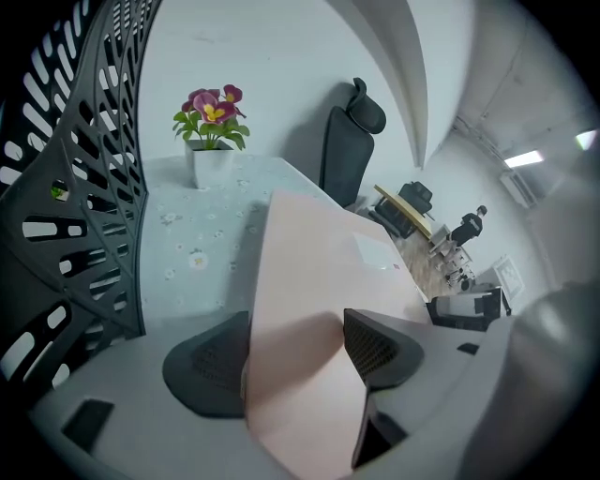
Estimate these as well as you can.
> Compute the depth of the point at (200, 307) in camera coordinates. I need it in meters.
about 0.106 m
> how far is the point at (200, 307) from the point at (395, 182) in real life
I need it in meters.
about 2.762 m
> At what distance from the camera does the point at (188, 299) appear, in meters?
about 0.106 m
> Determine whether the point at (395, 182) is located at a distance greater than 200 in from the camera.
no
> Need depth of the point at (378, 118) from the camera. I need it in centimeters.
about 52.1 cm
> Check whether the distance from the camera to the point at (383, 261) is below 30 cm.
yes
